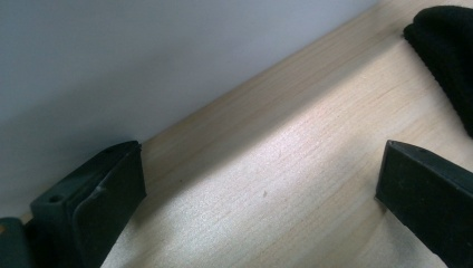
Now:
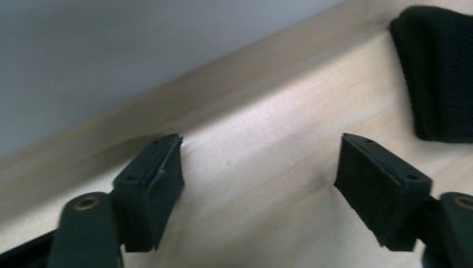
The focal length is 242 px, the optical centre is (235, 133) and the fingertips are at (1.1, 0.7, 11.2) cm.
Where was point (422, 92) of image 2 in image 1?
[465, 90]
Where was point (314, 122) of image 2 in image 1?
[350, 137]
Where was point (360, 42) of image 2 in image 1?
[379, 53]
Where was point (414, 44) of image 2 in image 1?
[439, 44]
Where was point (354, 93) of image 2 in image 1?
[386, 102]
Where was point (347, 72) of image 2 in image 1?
[373, 82]
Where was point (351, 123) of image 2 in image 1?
[392, 133]
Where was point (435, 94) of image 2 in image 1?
out of view
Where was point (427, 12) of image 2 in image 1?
[445, 10]
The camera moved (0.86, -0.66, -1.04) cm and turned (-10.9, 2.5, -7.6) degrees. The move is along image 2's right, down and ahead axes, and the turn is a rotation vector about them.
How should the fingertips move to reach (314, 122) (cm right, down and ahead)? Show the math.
Match in image 1: (350, 137)
Lens distortion: small
Without the rotation = (350, 137) rotated by (10.9, -2.5, 7.6) degrees = (340, 106)
Disparity in x = 340 - 314 = 26 px
Pixels from centre = 340 - 235 = 105 px
Depth = (focal length × move right - pixels from centre × move ahead) / disparity = (242 × 0.86 - 105 × (-1.04)) / 26 = (208.12 - (-109.2)) / 26 = 317.32 / 26 = 12.2 cm
Right of the camera = (x - centre x) × depth / focal length = (314 - 235) × 12.2 / 242 = 4.0 cm
Down from the camera = (y - centre y) × depth / focal length = (122 - 133) × 12.2 / 242 = -0.6 cm
From the fingertips = (right, down, depth) - fingertips = (4.0, -0.6, 12.2) - (1.1, 0.7, 11.2) = (2.9, -1.3, 1.0) cm
Would closing now pinch that exact spot? maybe
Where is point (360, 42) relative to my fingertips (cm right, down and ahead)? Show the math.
Match in image 1: (379, 53)
Lens distortion: small
Without the rotation = (379, 53) rotated by (10.9, -2.5, 7.6) degrees = (388, 22)
Disparity in x = 388 - 360 = 28 px
Pixels from centre = 388 - 235 = 153 px
Depth = (focal length × move right - pixels from centre × move ahead) / disparity = (242 × 0.86 - 153 × (-1.04)) / 28 = (208.12 - (-159.12)) / 28 = 367.24 / 28 = 13.1 cm
Right of the camera = (x - centre x) × depth / focal length = (360 - 235) × 13.1 / 242 = 6.8 cm
Down from the camera = (y - centre y) × depth / focal length = (42 - 133) × 13.1 / 242 = -4.9 cm
From the fingertips = (right, down, depth) - fingertips = (6.8, -4.9, 13.1) - (1.1, 0.7, 11.2) = (5.7, -5.6, 1.9) cm
Would closing now pinch that exact spot? no
